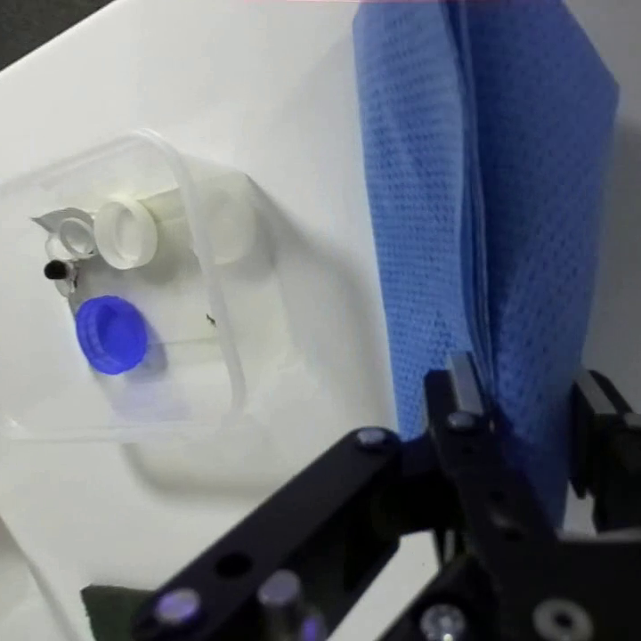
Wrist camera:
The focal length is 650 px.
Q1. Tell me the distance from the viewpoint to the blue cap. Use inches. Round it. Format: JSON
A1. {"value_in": 12}

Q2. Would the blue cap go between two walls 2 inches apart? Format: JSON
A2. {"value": true}

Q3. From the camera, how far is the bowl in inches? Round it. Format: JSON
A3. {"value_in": 14}

